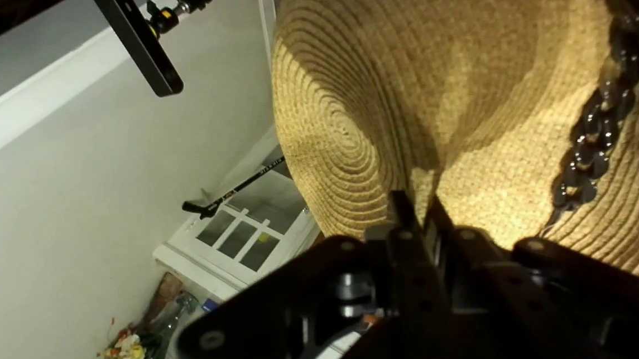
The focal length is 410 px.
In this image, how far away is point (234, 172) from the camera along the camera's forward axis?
2280mm

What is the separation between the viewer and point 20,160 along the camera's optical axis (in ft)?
3.95

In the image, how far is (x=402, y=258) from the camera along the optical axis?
0.11 metres

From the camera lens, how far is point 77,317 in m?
1.66

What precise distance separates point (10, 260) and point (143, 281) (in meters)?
0.69

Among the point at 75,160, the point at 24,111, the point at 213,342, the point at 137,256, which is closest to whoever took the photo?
the point at 213,342

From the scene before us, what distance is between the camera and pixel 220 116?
1.99 m

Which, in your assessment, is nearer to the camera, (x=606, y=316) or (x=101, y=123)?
(x=606, y=316)

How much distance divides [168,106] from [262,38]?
2.143 ft

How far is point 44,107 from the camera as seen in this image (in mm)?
1136

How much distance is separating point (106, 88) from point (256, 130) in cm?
101.6

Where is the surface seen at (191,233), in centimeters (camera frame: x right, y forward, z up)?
(-62.6, 204.3, -26.5)

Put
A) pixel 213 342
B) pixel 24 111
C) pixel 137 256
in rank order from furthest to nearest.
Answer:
pixel 137 256, pixel 24 111, pixel 213 342

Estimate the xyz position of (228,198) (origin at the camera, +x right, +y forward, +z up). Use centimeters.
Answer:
(-47.8, 218.1, -9.8)

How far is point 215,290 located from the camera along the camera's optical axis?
1874 millimetres

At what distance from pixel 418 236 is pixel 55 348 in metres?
1.92

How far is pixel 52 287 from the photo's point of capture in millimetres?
1494

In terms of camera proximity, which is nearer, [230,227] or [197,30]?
[197,30]

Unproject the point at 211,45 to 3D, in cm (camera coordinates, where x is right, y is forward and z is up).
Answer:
(-45.5, 174.2, 56.7)

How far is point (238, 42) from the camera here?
190.1 cm

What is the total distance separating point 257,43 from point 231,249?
1016mm

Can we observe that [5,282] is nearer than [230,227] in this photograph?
Yes

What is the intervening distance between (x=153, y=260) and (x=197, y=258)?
19.7 cm
